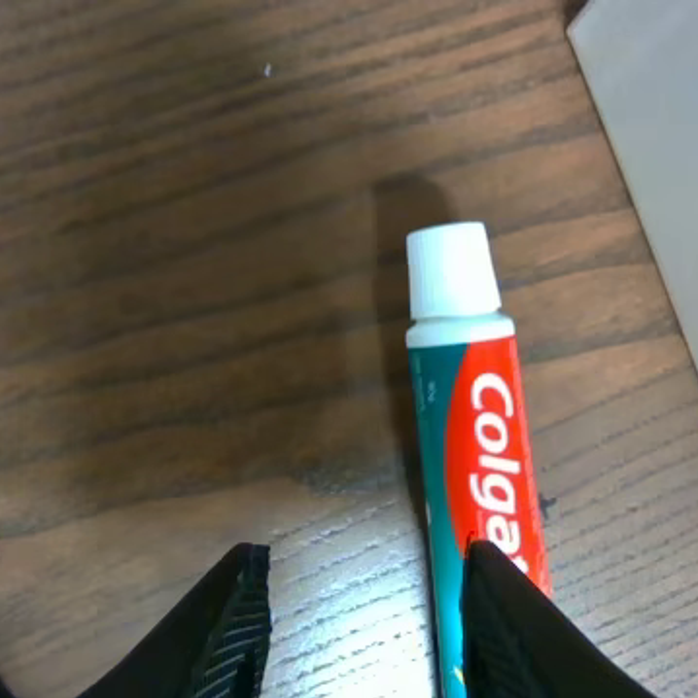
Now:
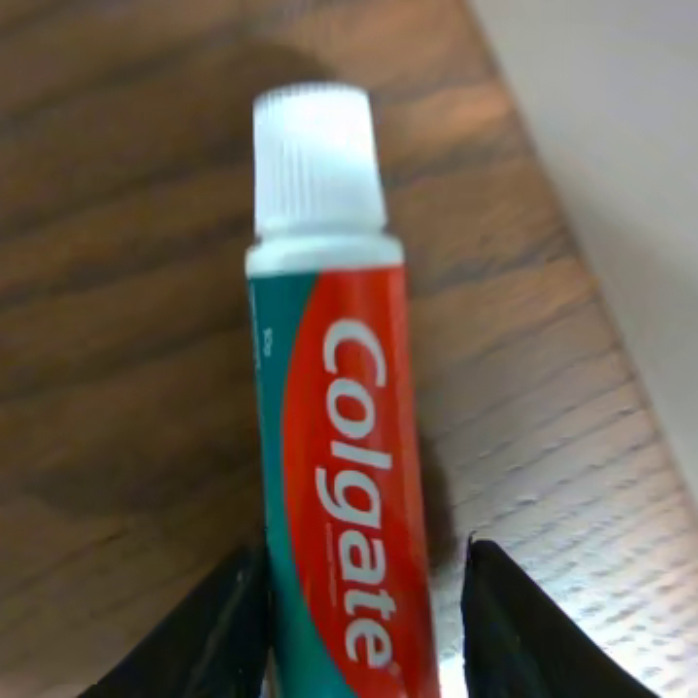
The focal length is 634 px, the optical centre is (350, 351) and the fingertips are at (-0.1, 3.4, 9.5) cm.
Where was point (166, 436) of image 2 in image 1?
[384, 442]
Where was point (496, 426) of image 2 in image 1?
[613, 451]
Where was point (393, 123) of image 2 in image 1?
[556, 234]
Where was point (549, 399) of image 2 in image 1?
[652, 434]
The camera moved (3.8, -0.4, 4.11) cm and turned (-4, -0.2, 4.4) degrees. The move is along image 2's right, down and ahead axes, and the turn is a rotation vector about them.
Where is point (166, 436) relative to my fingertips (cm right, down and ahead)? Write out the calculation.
Same point in image 1: (384, 442)
Lens distortion: small
With the camera's turn undone = (384, 442) rotated by (4, 0.2, -4.4) degrees = (391, 394)
Disparity in x = 391 - 166 = 225 px
Pixels from centre = 391 - 350 = 41 px
Depth = (focal length * move right - pixels from centre * move ahead) / disparity = (634 * 3.8 - 41 * 4.11) / 225 = (2409.2 - 168.51) / 225 = 2240.69 / 225 = 10.0 cm
Right of the camera = (x - centre x) * depth / focal length = (166 - 350) * 10.0 / 634 = -2.9 cm
Down from the camera = (y - centre y) * depth / focal length = (436 - 351) * 10.0 / 634 = 1.3 cm
From the fingertips = (right, down, depth) - fingertips = (-2.9, 1.3, 10.0) - (-0.1, 3.4, 9.5) = (-2.8, -2.1, 0.5) cm
If I closed now, would that point be between the fingertips? maybe
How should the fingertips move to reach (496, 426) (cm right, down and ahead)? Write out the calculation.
Same point in image 1: (613, 451)
Lens distortion: small
With the camera's turn undone = (613, 451) rotated by (4, 0.2, -4.4) degrees = (619, 386)
Disparity in x = 619 - 496 = 123 px
Pixels from centre = 619 - 350 = 269 px
Depth = (focal length * move right - pixels from centre * move ahead) / disparity = (634 * 3.8 - 269 * 4.11) / 123 = (2409.2 - 1105.59) / 123 = 1303.61 / 123 = 10.6 cm
Right of the camera = (x - centre x) * depth / focal length = (496 - 350) * 10.6 / 634 = 2.4 cm
Down from the camera = (y - centre y) * depth / focal length = (426 - 351) * 10.6 / 634 = 1.3 cm
From the fingertips = (right, down, depth) - fingertips = (2.4, 1.3, 10.6) - (-0.1, 3.4, 9.5) = (2.5, -2.1, 1.1) cm
If I closed now, would that point be between the fingertips? no
